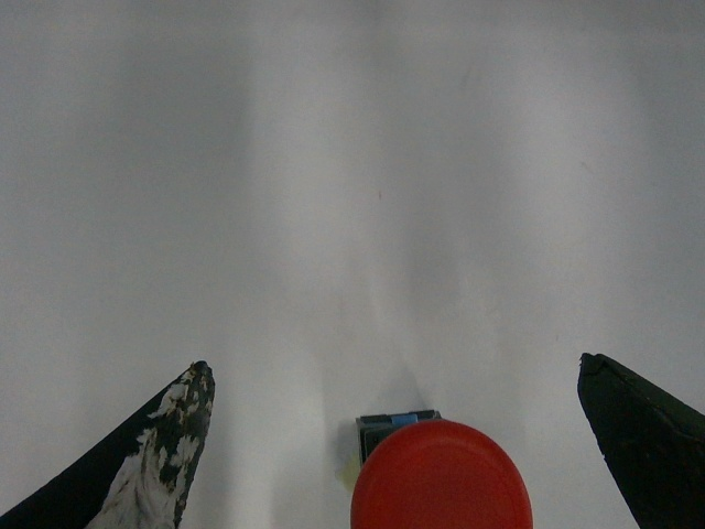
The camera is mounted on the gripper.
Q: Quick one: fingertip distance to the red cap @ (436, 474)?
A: 2 cm
